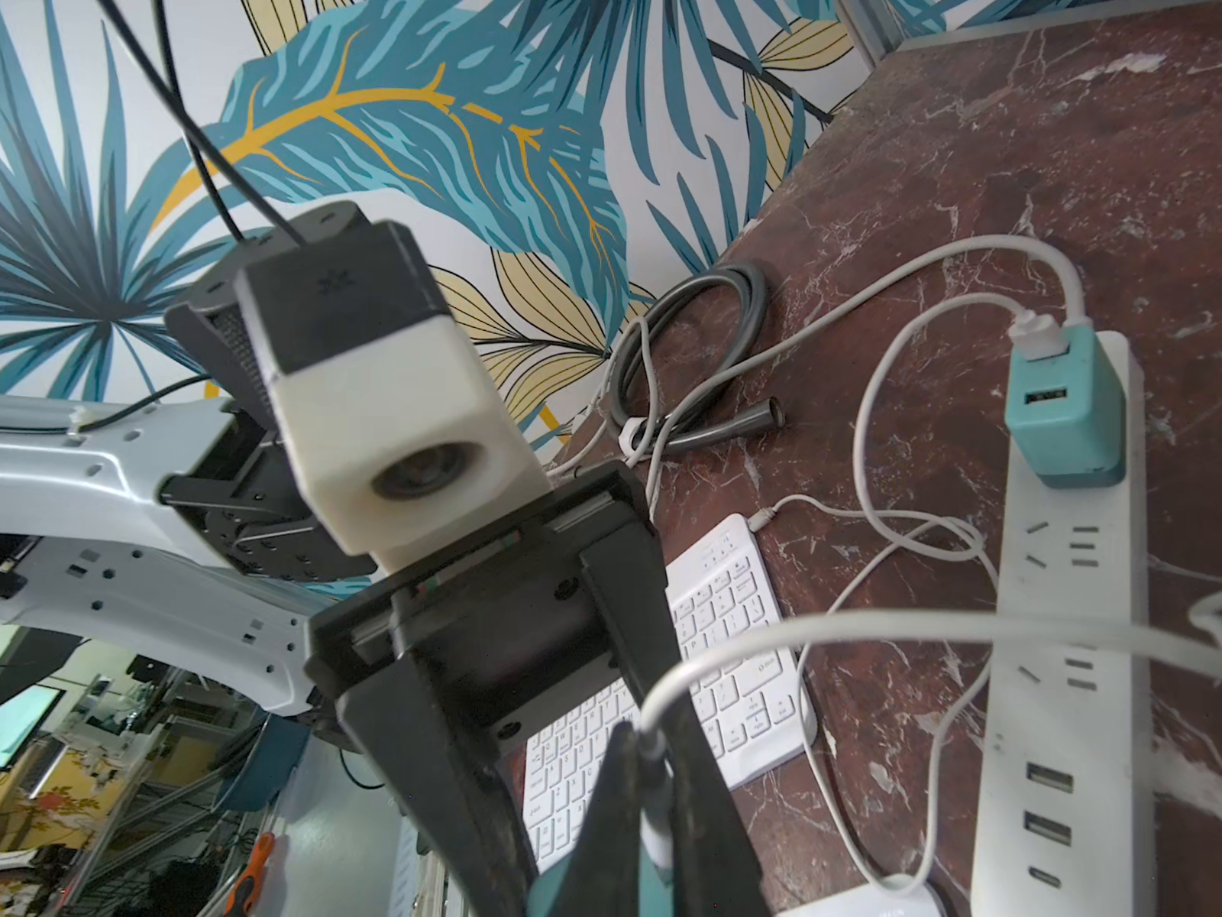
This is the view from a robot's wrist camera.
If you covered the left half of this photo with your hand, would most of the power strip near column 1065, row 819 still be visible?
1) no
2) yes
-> 2
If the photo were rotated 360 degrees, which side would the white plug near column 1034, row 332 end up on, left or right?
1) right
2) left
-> 1
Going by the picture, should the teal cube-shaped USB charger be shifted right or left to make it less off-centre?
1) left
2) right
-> 1
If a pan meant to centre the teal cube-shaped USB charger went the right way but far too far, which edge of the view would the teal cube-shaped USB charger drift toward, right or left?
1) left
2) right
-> 1
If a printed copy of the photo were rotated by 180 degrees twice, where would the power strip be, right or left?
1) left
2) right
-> 2
